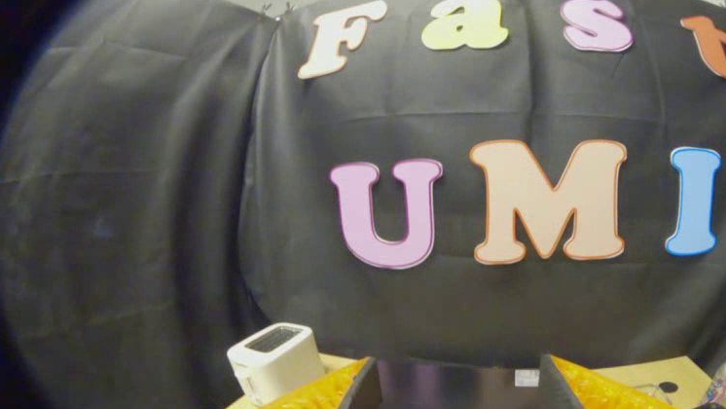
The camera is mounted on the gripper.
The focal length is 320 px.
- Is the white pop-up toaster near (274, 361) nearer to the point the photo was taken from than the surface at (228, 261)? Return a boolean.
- true
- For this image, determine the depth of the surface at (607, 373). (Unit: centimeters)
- That's 49.9cm.
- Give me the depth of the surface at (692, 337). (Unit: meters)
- About 0.412m.
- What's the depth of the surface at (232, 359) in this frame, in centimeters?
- Estimated at 55.5cm.
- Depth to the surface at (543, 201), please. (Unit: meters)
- Close to 0.596m.
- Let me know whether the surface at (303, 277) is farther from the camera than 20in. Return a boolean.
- true
